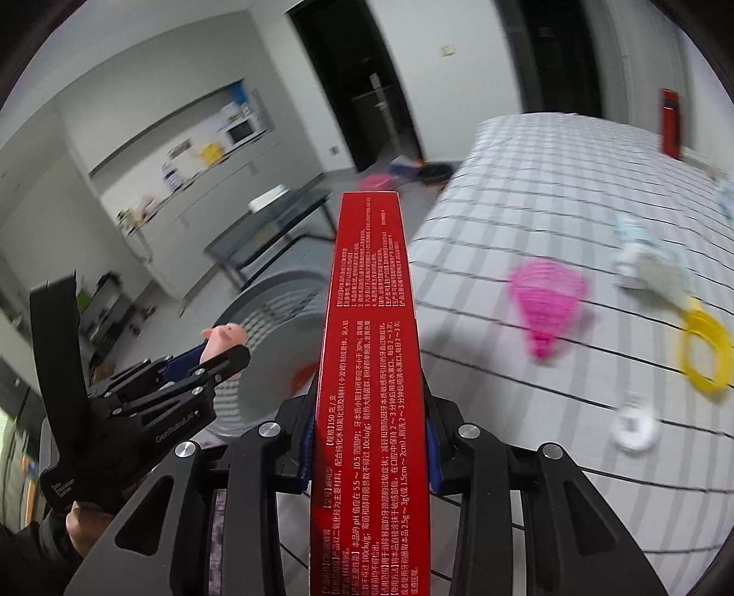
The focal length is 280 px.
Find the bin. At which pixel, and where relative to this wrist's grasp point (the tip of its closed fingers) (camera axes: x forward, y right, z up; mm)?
(275,294), offset (315, -154, 67)

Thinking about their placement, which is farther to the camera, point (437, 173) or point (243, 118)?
point (243, 118)

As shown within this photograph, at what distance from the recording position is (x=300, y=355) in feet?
1.703

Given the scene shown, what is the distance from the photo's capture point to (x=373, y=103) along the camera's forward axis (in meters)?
2.506

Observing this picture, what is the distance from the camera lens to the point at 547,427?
14.5 cm

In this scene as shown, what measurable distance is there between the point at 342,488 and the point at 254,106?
3039 millimetres

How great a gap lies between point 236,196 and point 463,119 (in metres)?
2.044

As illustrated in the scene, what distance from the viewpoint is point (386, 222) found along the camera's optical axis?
148mm

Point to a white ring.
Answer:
(635,428)

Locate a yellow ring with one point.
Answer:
(706, 352)

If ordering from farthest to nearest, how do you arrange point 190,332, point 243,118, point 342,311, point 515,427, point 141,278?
point 141,278 → point 243,118 → point 190,332 → point 515,427 → point 342,311

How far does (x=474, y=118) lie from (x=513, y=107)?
1.114ft

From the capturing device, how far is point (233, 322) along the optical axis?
0.431 m

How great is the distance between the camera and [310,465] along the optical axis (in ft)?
0.239

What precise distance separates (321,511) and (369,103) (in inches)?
131.86

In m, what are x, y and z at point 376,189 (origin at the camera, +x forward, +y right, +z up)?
(1.868, 0.056, 0.874)

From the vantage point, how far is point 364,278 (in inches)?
4.83

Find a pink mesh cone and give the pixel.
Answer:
[546, 294]

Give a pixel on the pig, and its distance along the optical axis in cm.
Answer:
(224,339), 18.8 cm

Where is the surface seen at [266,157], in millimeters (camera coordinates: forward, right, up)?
(2310, -988, 1497)

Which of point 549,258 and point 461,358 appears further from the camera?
point 549,258

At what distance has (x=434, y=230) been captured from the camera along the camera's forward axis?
0.319m

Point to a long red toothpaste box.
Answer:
(371,366)
